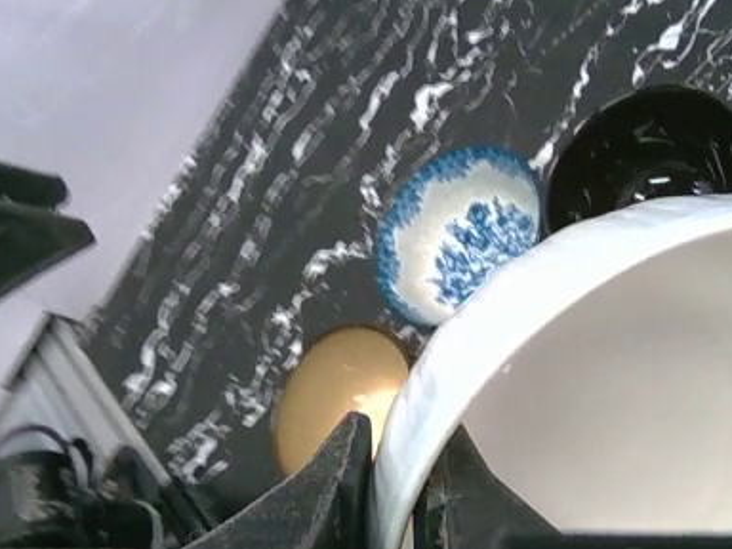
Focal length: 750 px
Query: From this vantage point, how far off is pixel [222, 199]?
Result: 28.0 inches.
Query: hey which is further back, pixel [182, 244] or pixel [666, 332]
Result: Pixel [182, 244].
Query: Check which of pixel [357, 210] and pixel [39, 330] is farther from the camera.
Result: Pixel [39, 330].
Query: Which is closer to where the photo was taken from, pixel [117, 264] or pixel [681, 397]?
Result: Pixel [681, 397].
